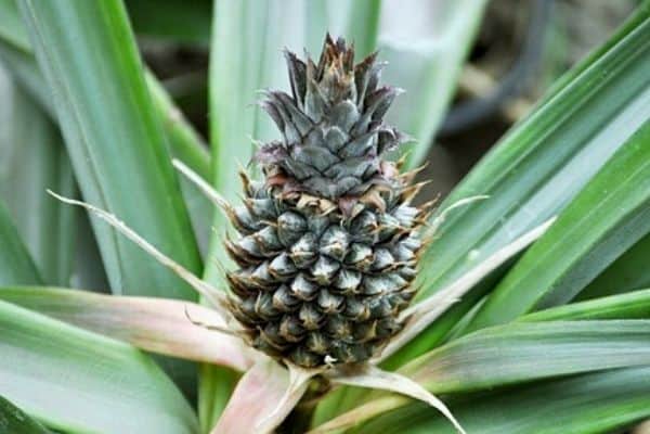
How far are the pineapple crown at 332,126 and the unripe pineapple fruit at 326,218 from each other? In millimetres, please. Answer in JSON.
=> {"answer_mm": 38}
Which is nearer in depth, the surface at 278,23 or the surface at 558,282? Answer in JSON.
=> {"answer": "surface at 558,282"}
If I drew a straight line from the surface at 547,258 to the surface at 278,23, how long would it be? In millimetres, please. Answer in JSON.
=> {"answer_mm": 191}
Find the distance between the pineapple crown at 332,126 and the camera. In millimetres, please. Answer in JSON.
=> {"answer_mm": 614}
